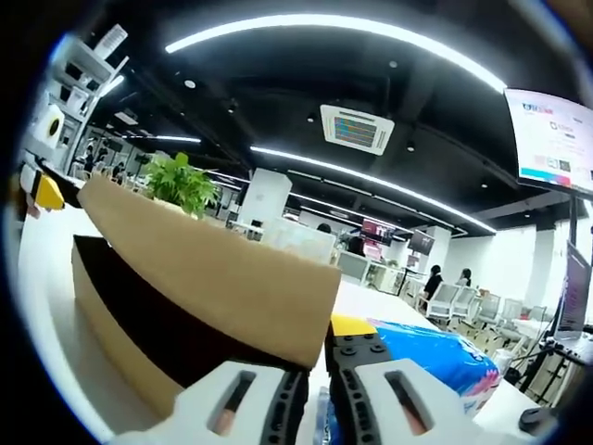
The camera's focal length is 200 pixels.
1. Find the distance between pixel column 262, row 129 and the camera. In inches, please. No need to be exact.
Around 134 inches.
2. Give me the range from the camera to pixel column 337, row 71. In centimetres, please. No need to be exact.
Around 171 centimetres.
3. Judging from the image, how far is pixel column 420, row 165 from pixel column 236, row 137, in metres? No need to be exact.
Around 3.90 metres.
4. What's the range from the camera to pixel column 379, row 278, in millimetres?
Around 4995 millimetres.
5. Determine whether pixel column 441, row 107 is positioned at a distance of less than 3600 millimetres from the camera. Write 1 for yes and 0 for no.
1
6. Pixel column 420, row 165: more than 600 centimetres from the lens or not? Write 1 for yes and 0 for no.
0
